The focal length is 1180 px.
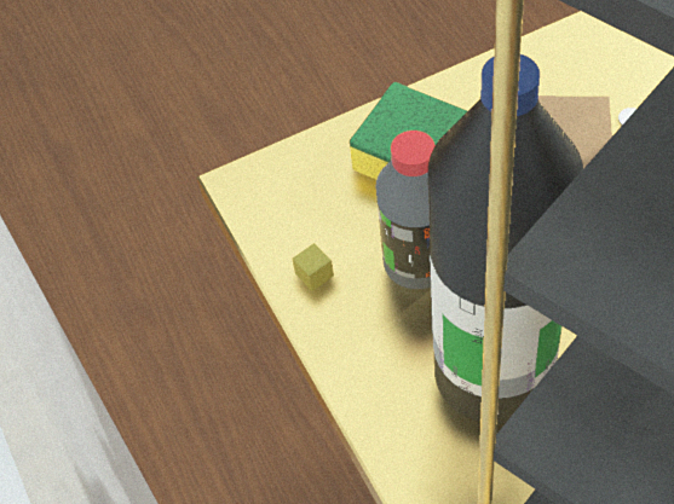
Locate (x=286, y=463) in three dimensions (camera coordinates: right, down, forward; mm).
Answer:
(-79, 328, 1821)

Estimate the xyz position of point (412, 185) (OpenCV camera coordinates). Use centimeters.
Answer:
(5.2, -4.6, 81.2)

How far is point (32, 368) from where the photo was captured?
549 millimetres

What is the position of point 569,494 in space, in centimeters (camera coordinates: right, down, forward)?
(12.0, 12.6, 60.1)

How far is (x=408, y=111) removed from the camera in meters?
0.954

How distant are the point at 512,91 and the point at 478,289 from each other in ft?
1.022

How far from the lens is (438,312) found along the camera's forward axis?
75.4 centimetres

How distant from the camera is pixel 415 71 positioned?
2265 mm

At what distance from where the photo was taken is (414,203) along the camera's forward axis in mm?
818

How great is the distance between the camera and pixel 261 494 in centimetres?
179.5

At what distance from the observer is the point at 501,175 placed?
425 millimetres

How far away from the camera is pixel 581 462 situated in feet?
2.003

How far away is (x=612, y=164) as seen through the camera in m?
0.507
